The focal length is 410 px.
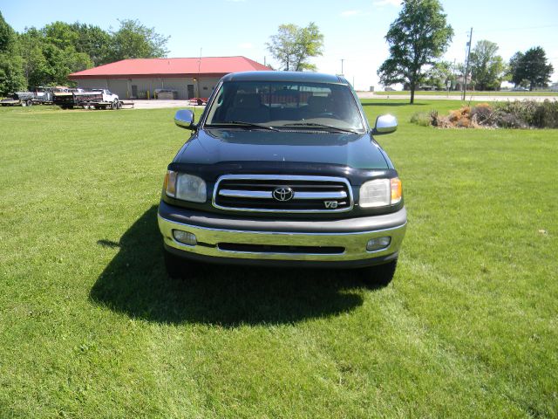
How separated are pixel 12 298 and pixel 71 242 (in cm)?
120

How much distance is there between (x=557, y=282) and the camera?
3619 mm

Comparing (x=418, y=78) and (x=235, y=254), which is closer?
(x=235, y=254)

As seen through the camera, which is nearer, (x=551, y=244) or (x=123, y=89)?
(x=551, y=244)

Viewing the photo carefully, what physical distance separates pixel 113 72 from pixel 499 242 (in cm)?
6053

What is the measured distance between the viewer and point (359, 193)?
2.89 meters

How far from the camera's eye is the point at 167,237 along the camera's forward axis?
9.95 ft

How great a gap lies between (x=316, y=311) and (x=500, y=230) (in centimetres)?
300

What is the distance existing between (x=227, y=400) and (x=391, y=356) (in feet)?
3.52

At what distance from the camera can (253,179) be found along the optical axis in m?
2.83

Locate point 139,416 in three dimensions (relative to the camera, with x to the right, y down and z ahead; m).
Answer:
(-0.73, 1.08, 2.13)

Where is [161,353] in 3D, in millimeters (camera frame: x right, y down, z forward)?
(-754, 922, 2613)

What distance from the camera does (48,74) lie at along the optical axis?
6272cm

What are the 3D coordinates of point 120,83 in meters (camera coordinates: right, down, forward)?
(-21.98, -17.50, 56.47)

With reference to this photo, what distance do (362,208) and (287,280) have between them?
107 cm

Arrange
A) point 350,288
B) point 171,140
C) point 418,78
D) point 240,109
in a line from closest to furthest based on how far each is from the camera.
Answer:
point 350,288
point 240,109
point 171,140
point 418,78

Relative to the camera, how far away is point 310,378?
240 centimetres

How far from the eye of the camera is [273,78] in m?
4.47

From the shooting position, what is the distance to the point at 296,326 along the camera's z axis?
2934 mm

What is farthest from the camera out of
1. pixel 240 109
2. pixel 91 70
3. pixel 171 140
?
pixel 91 70

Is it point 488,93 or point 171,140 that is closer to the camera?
point 171,140

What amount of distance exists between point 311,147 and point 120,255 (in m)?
2.23

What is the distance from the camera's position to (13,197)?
6.04m
